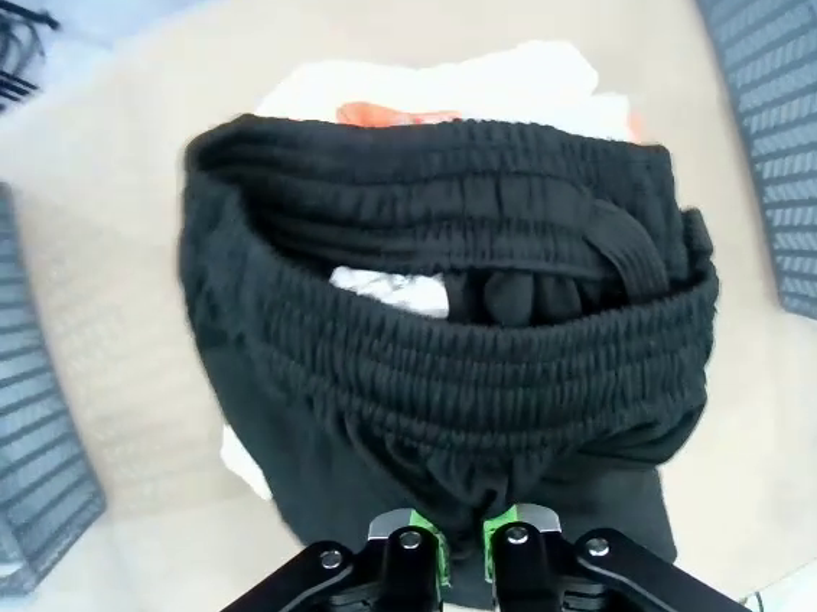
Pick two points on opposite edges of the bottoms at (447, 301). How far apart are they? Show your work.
Actual size ≈ 9.4 cm
Edges: (442, 529), (452, 125)
Apparent size = sqrt((452 - 442)^2 + (529 - 125)^2) = 404 px
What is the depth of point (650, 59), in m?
0.32
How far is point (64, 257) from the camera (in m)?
0.30
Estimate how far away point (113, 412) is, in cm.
31.9
